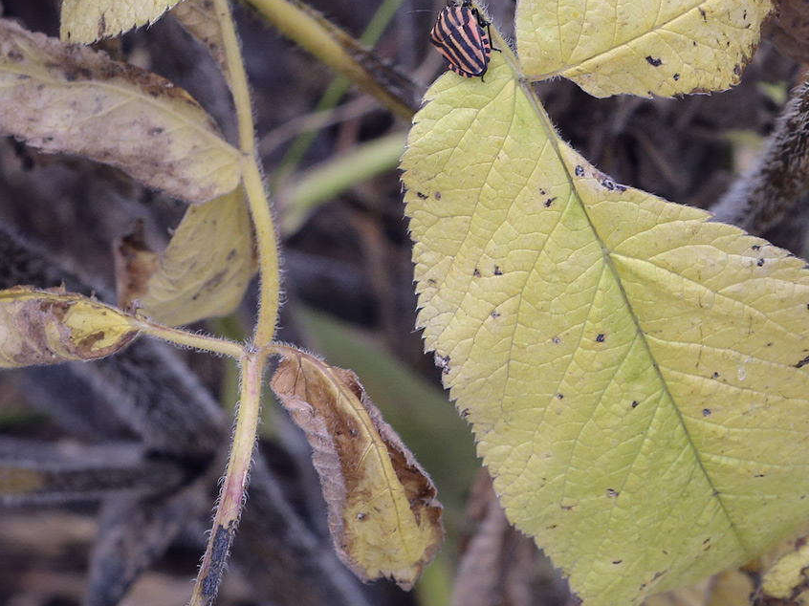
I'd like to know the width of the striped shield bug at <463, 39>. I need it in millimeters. Approximately 7 millimeters
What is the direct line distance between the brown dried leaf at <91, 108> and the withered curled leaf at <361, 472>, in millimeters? Approximately 66 millimeters
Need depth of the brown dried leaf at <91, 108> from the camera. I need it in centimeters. Approximately 21.2 centimeters
